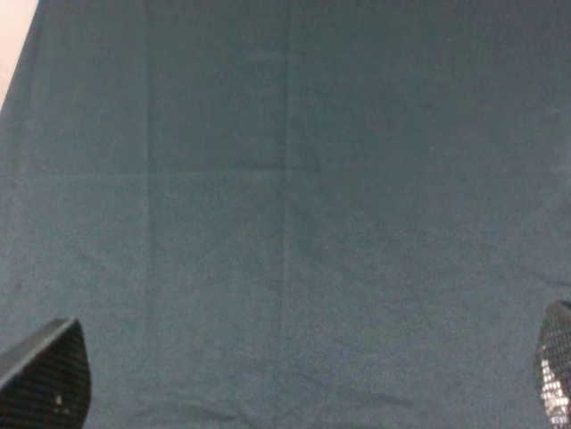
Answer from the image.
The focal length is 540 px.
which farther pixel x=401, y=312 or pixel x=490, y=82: Pixel x=490, y=82.
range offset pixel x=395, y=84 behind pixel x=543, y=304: 7.2 cm.
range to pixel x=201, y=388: 32.1 cm.
